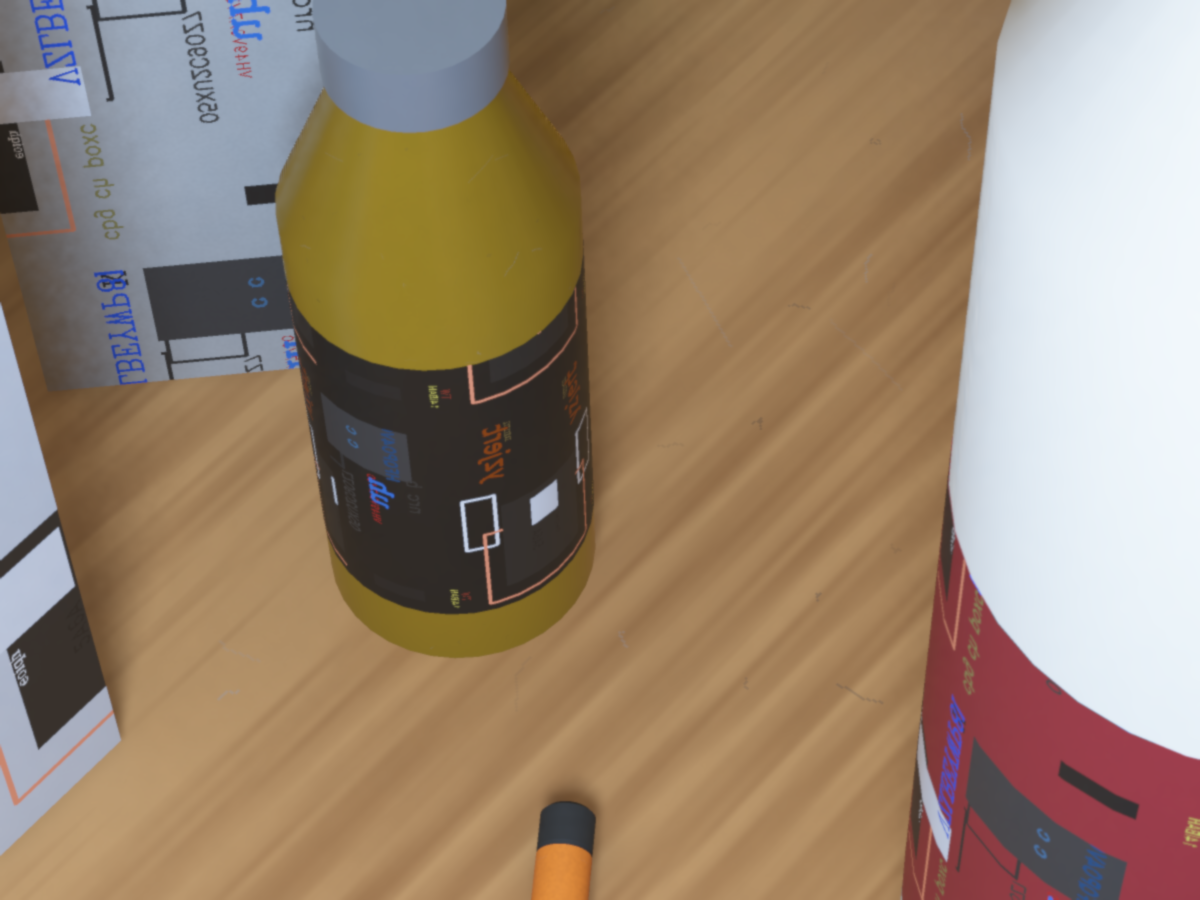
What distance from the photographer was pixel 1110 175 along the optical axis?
0.345 metres

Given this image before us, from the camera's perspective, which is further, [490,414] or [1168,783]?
[490,414]

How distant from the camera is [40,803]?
575 mm

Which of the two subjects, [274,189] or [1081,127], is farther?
[274,189]

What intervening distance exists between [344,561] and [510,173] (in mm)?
109

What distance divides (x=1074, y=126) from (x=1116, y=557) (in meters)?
0.058

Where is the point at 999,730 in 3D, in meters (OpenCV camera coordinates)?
(0.054, 0.038, 0.431)

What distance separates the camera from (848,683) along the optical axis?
592 mm

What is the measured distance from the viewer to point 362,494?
56.2cm

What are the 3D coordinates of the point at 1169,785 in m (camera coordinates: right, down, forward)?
(0.073, 0.043, 0.410)

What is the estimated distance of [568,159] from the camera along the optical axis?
0.528m

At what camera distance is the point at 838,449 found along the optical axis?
62.4cm

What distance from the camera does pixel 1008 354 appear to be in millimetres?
378

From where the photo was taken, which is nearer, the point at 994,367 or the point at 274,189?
the point at 994,367

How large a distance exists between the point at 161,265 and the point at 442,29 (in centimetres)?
13.6

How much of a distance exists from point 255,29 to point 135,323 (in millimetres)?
84

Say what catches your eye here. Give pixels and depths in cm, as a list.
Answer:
- bottle [440,328]: 51.7 cm

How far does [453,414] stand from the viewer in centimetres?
53.6
